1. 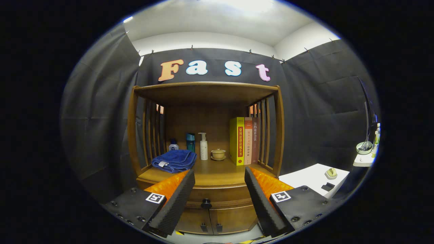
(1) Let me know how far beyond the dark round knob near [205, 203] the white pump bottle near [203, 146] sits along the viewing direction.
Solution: approximately 0.328 m
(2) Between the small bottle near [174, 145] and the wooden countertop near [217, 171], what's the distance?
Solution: approximately 0.326 m
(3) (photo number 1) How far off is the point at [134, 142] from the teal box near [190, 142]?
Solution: approximately 0.332 m
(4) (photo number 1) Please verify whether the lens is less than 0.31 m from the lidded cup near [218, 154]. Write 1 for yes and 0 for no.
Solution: 0
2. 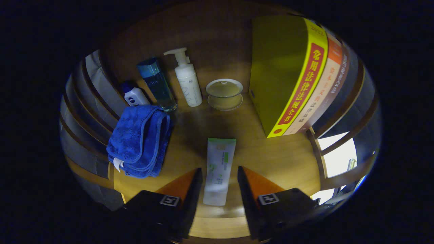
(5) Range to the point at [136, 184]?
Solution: approximately 0.197 m
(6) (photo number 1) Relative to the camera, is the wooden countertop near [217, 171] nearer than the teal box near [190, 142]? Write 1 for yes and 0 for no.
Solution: 1
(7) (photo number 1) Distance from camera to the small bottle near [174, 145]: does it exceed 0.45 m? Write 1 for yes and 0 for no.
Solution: 1
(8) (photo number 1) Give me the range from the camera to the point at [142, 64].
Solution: approximately 0.796 m
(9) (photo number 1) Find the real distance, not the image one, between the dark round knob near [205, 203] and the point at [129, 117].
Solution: approximately 0.464 m
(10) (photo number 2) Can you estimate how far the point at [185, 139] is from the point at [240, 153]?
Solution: approximately 0.144 m
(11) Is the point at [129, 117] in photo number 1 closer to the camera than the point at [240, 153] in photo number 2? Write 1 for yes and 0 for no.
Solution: 0
